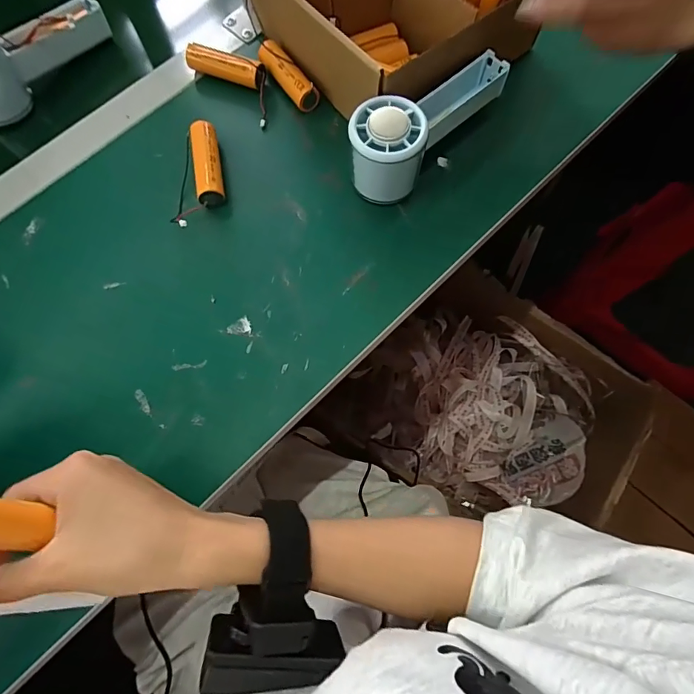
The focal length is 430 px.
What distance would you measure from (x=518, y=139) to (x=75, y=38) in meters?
0.429

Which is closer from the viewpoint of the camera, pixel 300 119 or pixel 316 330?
pixel 316 330

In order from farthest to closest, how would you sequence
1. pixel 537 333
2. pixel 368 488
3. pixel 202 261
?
pixel 537 333
pixel 368 488
pixel 202 261

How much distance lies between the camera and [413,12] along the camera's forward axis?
0.384 m

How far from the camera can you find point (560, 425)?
73.9 centimetres

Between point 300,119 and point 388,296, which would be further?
point 300,119

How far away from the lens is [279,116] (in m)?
0.389

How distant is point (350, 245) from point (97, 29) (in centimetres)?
34.0

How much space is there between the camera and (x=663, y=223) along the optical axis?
33.09 inches

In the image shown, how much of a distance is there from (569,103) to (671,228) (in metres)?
0.604

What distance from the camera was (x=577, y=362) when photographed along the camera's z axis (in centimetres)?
76.4

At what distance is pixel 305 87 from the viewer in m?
0.369

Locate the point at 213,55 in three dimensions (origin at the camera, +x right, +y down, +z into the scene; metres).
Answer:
(-0.121, -0.264, 0.385)

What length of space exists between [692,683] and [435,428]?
0.637 m

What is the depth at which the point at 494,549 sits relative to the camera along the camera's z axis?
9.93 inches

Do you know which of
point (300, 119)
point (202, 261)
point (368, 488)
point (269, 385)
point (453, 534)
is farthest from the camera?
point (368, 488)

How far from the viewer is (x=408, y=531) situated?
0.826 ft

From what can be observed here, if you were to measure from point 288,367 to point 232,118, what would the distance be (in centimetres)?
24.4

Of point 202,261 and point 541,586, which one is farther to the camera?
point 202,261

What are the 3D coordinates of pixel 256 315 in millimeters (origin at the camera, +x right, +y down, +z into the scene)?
(-71, -25, 333)

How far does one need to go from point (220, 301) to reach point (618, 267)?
0.921m

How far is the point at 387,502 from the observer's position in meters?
0.455

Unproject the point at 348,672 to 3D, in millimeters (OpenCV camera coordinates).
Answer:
(1, 156, 204)
